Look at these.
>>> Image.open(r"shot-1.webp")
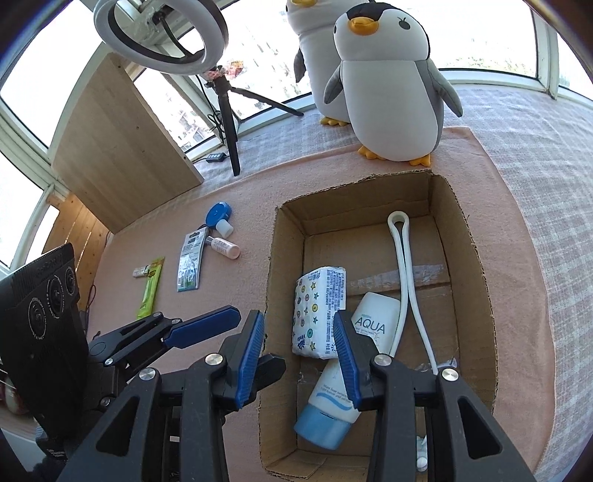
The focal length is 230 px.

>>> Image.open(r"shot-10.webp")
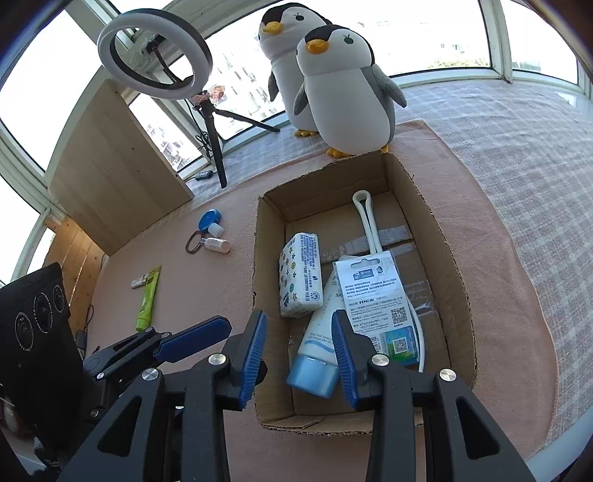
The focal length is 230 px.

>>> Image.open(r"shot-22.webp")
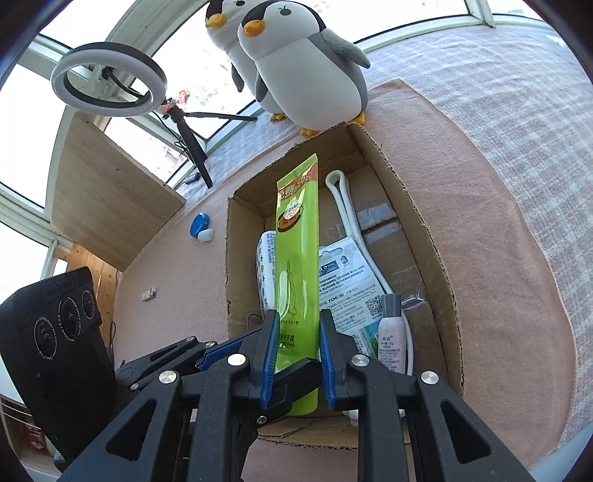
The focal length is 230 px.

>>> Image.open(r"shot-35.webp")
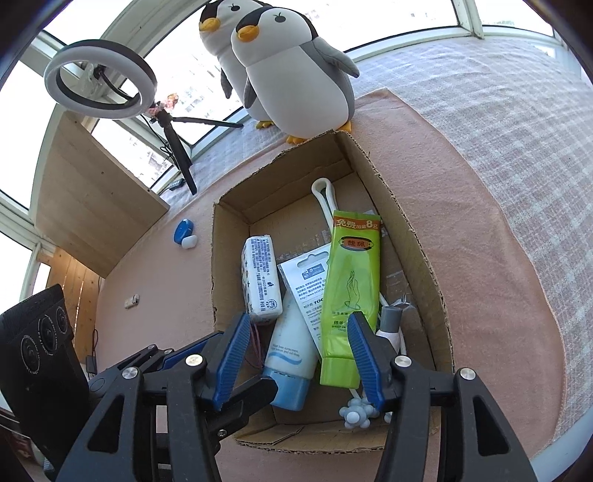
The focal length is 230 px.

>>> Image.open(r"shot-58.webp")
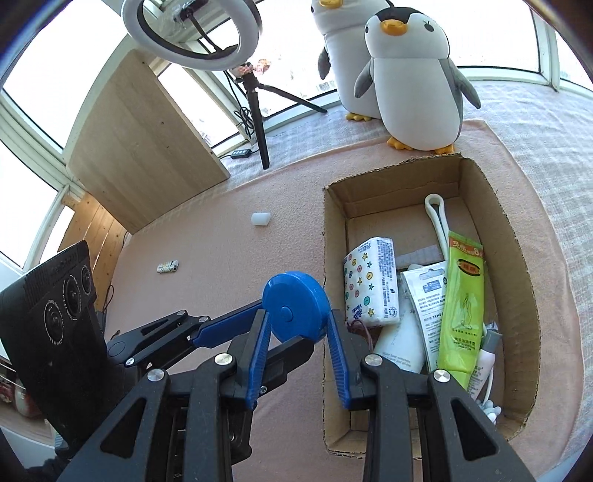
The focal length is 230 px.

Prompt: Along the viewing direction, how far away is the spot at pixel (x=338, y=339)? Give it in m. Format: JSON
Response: {"answer_m": 0.093}

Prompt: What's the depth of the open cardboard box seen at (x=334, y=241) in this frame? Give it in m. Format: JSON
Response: {"answer_m": 0.229}

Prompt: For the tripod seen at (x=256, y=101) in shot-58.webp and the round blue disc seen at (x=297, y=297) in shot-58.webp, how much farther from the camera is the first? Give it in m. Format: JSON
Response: {"answer_m": 0.227}

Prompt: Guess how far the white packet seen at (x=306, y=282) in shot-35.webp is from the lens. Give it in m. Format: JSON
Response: {"answer_m": 0.189}

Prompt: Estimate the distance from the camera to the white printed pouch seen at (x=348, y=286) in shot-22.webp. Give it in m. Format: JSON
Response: {"answer_m": 0.177}

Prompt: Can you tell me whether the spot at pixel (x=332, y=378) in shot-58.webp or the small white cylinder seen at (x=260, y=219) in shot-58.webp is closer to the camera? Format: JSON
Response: {"answer": "spot at pixel (x=332, y=378) in shot-58.webp"}

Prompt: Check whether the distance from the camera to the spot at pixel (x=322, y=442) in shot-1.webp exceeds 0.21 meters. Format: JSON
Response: {"answer": false}

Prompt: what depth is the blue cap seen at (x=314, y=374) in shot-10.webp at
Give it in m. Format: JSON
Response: {"answer_m": 0.171}

